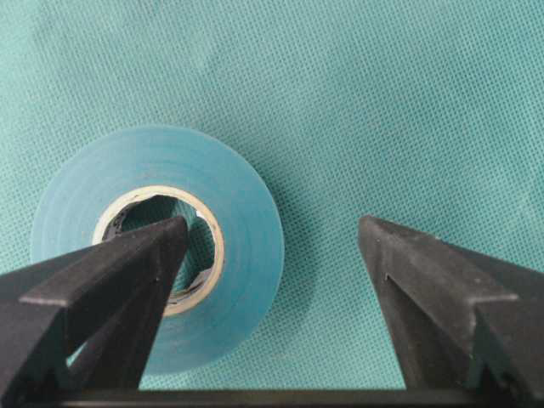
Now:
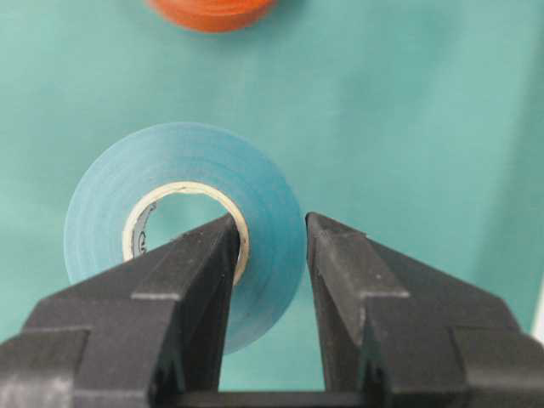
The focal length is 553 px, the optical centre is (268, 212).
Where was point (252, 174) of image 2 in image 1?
moved
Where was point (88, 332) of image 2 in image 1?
on the gripper
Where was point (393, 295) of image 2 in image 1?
on the gripper
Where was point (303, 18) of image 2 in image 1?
out of view
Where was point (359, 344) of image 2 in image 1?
on the gripper
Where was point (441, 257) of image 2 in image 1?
out of view
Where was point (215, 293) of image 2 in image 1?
on the gripper
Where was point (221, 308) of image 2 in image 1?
on the gripper
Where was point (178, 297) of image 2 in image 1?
on the gripper
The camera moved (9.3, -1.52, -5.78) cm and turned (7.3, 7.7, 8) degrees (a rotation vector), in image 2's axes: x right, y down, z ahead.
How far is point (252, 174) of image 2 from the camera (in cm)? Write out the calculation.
Same point in image 1: it moved, so can't triangulate
Depth by eye ≈ 15.1 cm
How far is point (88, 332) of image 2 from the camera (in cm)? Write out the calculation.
Same point in image 1: it moves with the camera, so can't triangulate
Depth by eye ≈ 8.0 cm
